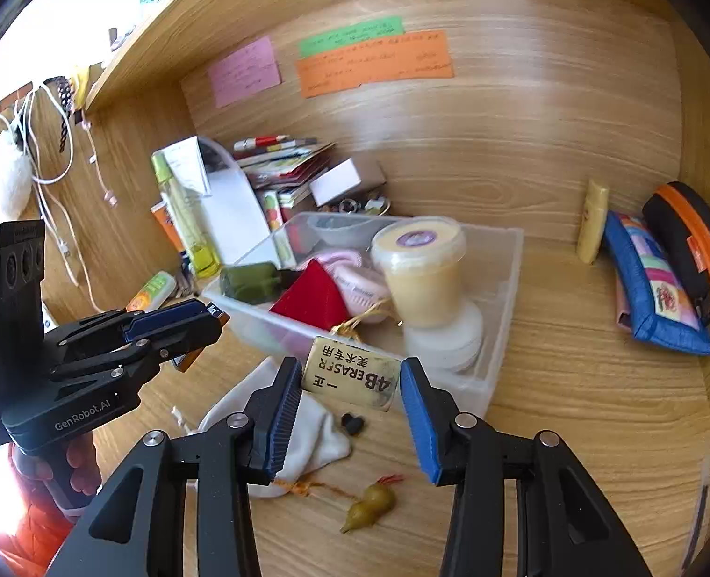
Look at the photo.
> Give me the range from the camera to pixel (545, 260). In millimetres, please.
Approx. 297 mm
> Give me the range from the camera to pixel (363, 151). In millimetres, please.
Approx. 369 mm
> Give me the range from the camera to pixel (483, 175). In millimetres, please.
Approx. 319 mm
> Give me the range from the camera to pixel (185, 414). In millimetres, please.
Approx. 228 mm
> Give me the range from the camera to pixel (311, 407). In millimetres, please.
Approx. 192 mm
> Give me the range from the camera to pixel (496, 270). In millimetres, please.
Approx. 251 mm
